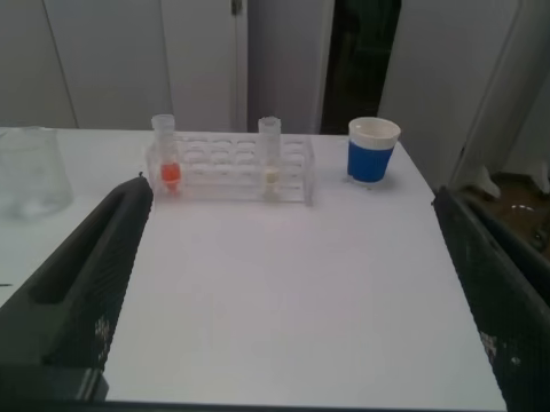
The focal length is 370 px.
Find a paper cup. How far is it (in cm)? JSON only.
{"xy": [375, 132], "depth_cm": 58.5}
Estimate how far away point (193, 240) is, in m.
0.48
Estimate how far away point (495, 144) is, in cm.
175.1
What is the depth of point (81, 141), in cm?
70.7
